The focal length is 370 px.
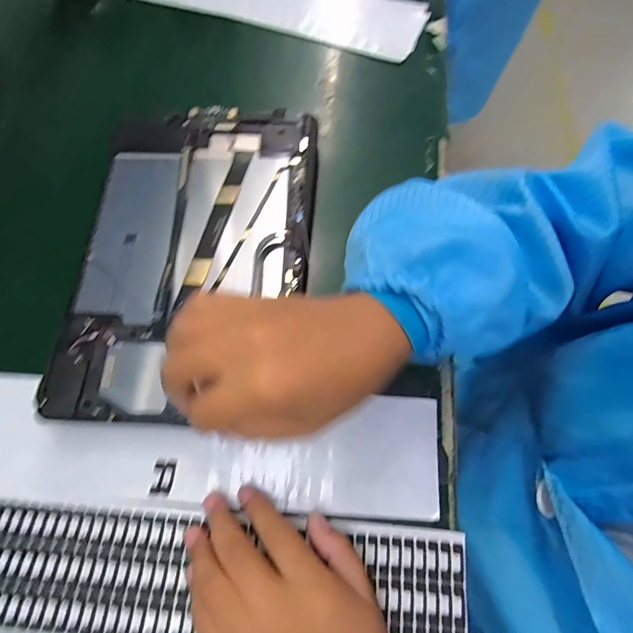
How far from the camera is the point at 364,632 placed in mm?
175

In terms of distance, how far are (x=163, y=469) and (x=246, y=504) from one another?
6.0 cm

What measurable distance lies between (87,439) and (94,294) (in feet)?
0.306

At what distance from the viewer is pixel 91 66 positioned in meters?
0.382

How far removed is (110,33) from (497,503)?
549mm

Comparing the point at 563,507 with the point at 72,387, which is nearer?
the point at 563,507

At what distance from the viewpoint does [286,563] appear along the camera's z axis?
186 mm

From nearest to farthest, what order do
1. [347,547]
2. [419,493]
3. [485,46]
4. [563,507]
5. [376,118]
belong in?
1. [563,507]
2. [347,547]
3. [419,493]
4. [376,118]
5. [485,46]

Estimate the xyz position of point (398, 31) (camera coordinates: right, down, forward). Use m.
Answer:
(0.082, -0.283, 0.366)

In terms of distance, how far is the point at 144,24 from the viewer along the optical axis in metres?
0.381

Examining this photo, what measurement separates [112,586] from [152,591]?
0.074 feet

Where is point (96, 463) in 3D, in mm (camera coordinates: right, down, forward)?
(-137, 92, 229)

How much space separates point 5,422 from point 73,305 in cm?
8.6

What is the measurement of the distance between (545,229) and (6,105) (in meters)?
0.488

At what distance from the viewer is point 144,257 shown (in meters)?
0.253

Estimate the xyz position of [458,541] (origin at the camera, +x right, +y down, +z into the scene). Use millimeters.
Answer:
(83, 131, 215)

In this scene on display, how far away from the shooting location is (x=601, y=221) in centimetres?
20.3

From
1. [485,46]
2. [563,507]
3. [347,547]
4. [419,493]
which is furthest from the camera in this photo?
[485,46]

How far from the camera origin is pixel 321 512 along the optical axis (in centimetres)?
22.1

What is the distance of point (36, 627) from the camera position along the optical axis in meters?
0.203

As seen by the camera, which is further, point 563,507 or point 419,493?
point 419,493

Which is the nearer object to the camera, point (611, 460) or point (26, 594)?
point (611, 460)

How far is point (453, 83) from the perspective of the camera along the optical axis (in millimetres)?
1019
